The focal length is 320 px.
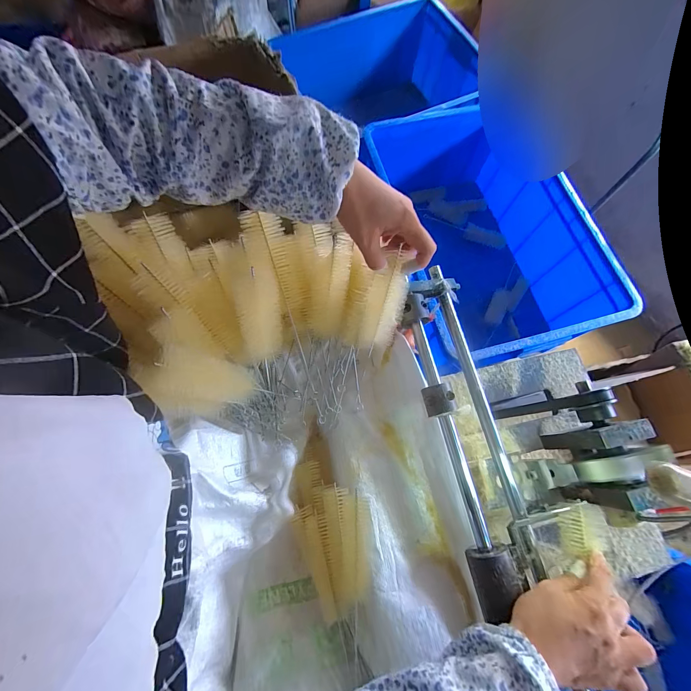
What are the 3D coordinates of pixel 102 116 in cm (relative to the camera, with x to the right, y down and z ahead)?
(-17.0, -16.1, 22.7)

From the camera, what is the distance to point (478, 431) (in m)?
0.465

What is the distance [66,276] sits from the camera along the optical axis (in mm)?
227

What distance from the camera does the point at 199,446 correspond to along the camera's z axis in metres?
0.366

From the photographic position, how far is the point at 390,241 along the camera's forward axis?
361mm

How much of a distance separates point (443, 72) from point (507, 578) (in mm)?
1409

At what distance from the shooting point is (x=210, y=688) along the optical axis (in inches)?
13.19

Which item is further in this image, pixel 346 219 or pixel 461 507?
pixel 461 507

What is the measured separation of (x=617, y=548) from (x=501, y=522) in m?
0.164

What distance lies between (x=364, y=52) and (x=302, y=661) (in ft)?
4.828

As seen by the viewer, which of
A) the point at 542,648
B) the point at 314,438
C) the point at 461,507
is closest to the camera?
the point at 542,648

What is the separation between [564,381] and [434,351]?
233mm

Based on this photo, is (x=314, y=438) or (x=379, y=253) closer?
(x=379, y=253)

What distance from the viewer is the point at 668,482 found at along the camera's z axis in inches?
8.77

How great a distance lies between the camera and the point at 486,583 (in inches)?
12.59

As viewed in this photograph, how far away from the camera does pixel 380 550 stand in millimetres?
399

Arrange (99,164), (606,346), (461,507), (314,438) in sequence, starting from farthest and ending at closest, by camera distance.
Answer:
1. (606,346)
2. (314,438)
3. (461,507)
4. (99,164)

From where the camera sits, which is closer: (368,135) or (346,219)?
(346,219)

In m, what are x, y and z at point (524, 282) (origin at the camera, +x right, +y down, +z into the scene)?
(0.497, -0.174, 0.899)

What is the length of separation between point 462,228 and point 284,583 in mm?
906

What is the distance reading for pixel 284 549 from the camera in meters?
0.465

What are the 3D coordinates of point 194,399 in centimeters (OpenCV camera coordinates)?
(-15.1, 5.4, 32.3)

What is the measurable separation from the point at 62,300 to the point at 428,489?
0.438 meters
